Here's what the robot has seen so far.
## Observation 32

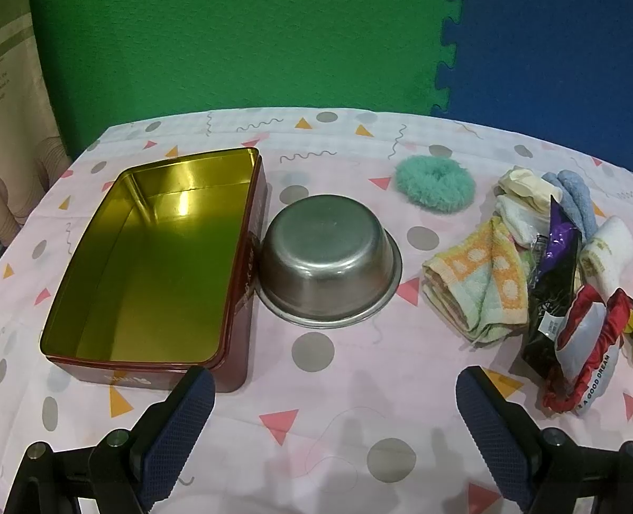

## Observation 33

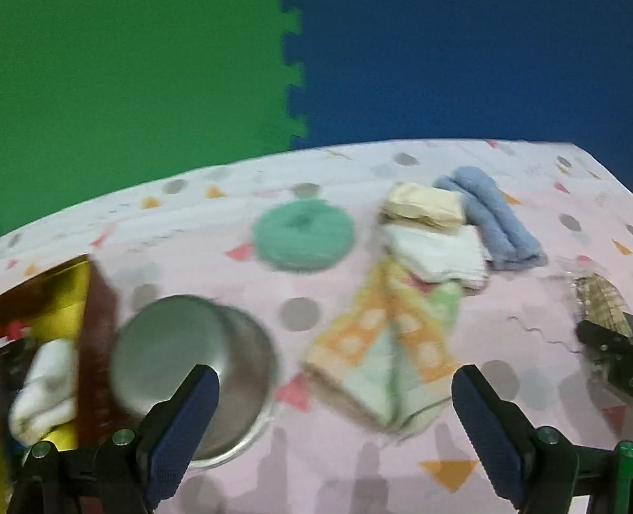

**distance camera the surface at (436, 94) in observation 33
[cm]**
40.4 centimetres.

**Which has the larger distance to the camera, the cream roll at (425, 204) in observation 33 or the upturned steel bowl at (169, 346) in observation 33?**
The cream roll.

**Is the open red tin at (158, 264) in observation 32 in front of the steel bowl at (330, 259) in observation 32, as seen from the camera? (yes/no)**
No.

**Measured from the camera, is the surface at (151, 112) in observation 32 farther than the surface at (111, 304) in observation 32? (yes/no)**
Yes.

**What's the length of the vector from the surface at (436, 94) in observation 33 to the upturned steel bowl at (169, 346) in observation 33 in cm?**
44.8 centimetres.

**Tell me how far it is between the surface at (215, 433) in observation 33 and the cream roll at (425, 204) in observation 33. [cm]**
21.6 centimetres.

